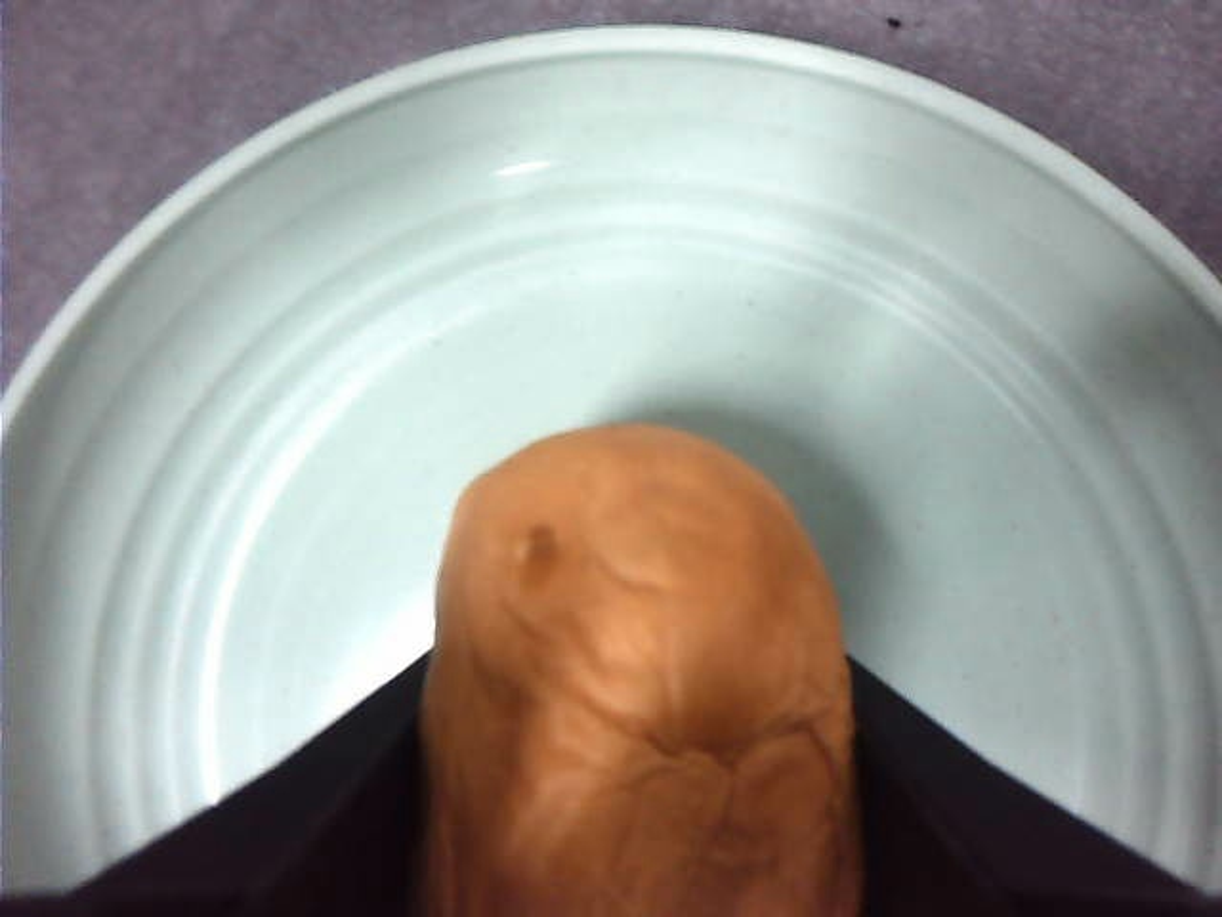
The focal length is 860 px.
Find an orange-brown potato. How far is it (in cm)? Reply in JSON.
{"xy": [638, 721], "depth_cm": 7.8}
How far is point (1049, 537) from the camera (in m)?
0.126
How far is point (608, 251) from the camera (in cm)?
13.1
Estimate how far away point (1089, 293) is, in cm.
11.7
